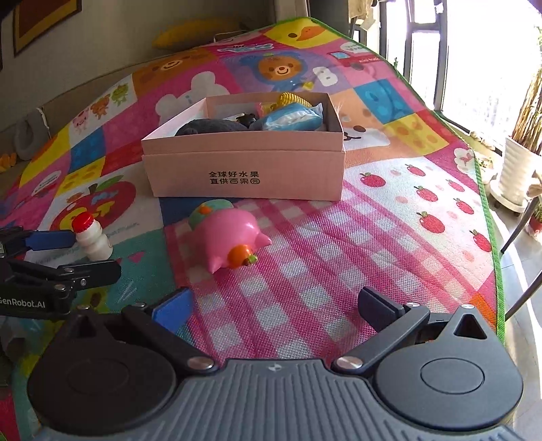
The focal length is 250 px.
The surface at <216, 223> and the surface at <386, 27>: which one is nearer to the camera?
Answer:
the surface at <216, 223>
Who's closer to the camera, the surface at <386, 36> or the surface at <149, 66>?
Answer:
the surface at <149, 66>
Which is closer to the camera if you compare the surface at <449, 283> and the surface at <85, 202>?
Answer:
the surface at <449, 283>
